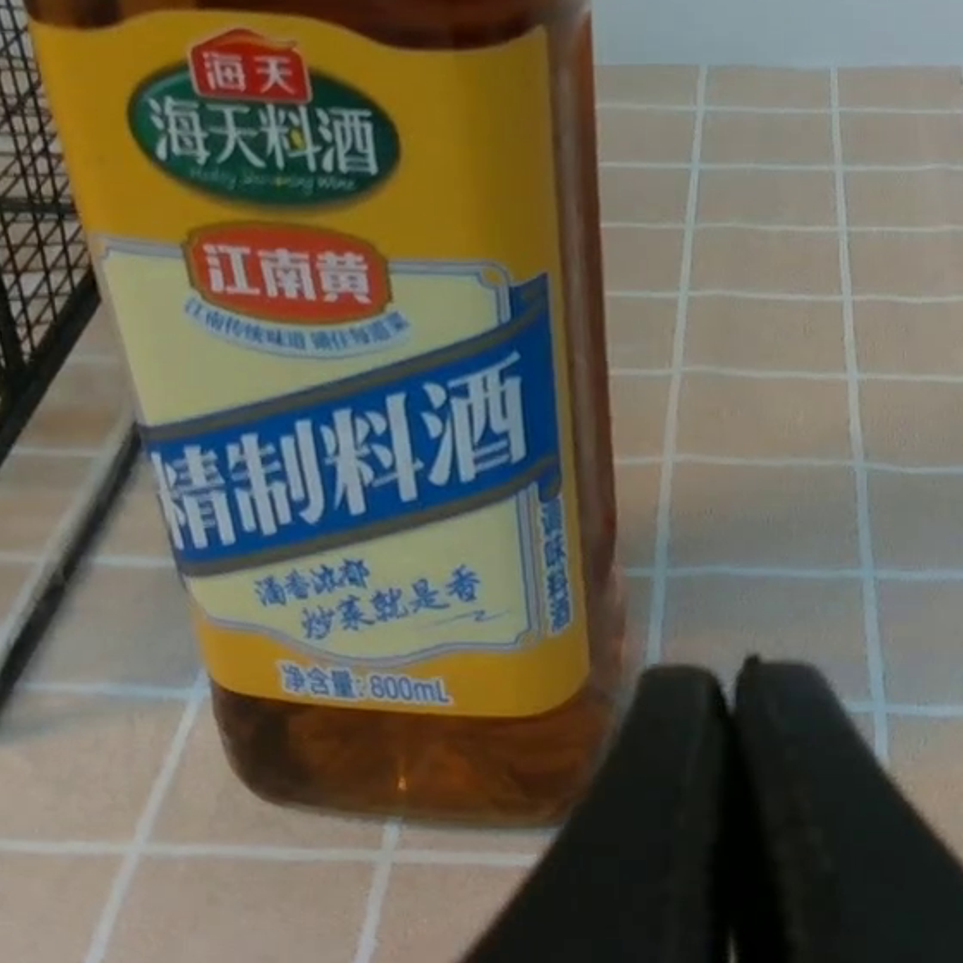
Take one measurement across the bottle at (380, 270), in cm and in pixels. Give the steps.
Actual span ≈ 7.6 cm
Endpoints: (101, 284), (599, 260)
Apparent span = √((599 - 101)² + (284 - 260)²) = 499 px
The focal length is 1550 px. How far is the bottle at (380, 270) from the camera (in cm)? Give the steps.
Distance = focal length × actual span / apparent span = 1550 × 7.6 / 499 = 23.6 cm
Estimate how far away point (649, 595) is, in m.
0.360
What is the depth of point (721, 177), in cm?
51.9
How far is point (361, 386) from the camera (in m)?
0.242
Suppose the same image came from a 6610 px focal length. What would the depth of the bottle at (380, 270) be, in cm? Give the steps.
Distance = focal length × actual span / apparent span = 6610 × 7.6 / 499 = 100.7 cm
